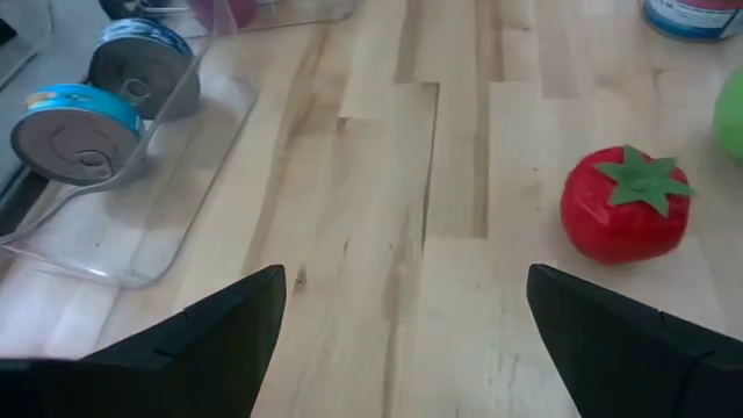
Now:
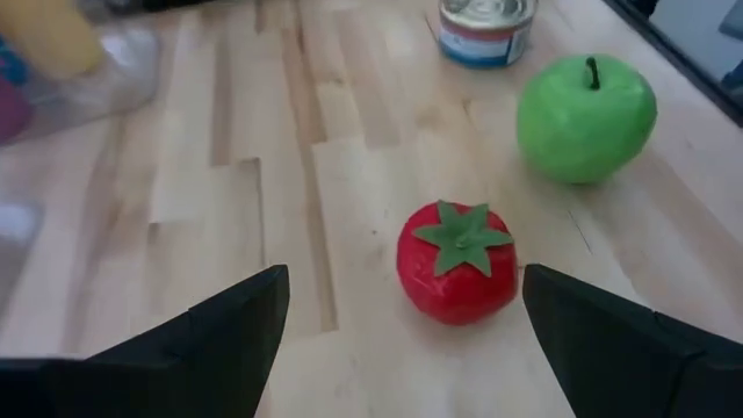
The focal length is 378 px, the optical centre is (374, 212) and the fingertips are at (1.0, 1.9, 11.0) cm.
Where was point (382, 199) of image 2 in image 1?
[548, 143]
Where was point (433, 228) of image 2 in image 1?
[613, 166]
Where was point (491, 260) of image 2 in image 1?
[669, 205]
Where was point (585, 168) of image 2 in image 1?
out of view
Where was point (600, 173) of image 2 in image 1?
out of view
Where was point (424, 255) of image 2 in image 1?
[599, 186]
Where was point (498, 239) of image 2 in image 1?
[680, 189]
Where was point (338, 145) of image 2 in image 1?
[514, 87]
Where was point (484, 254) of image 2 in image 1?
[662, 199]
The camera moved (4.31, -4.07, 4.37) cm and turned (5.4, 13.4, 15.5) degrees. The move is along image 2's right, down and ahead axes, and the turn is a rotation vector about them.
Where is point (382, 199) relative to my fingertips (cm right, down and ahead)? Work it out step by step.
Same point in image 1: (548, 143)
Lens distortion: small
Without the rotation = (548, 143) rotated by (-5.4, -13.4, -15.5) degrees = (431, 154)
Parallax in x = 431 - 382 = 49 px
Pixels from centre = 431 - 374 = 57 px
Depth = (focal length × move right - pixels from centre × move ahead) / parallax = (378 × 4.31 - 57 × 4.37) / 49 = (1629.18 - 249.09) / 49 = 1380.09 / 49 = 28.2 cm
Right of the camera = (x - centre x) × depth / focal length = (382 - 374) × 28.2 / 378 = 0.6 cm
Down from the camera = (y - centre y) × depth / focal length = (199 - 212) × 28.2 / 378 = -1.0 cm
From the fingertips = (right, down, depth) - fingertips = (0.6, -1.0, 28.2) - (1.0, 1.9, 11.0) = (-0.4, -2.9, 17.2) cm
Would closing now pinch that exact spot? no
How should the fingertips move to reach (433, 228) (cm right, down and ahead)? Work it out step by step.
Same point in image 1: (613, 166)
Lens distortion: small
Without the rotation = (613, 166) rotated by (-5.4, -13.4, -15.5) degrees = (489, 161)
Parallax in y = 161 - 228 = -67 px
Pixels from centre = 161 - 212 = -51 px
Depth = (focal length × move down - pixels from centre × move ahead) / parallax = (378 × (-4.07) - (-51) × 4.37) / (-67) = (-1538.46 - (-222.87)) / (-67) = -1315.59 / (-67) = 19.6 cm
Right of the camera = (x - centre x) × depth / focal length = (433 - 374) × 19.6 / 378 = 3.1 cm
Down from the camera = (y - centre y) × depth / focal length = (228 - 212) × 19.6 / 378 = 0.8 cm
From the fingertips = (right, down, depth) - fingertips = (3.1, 0.8, 19.6) - (1.0, 1.9, 11.0) = (2.1, -1.1, 8.6) cm
Would closing now pinch that exact spot? no
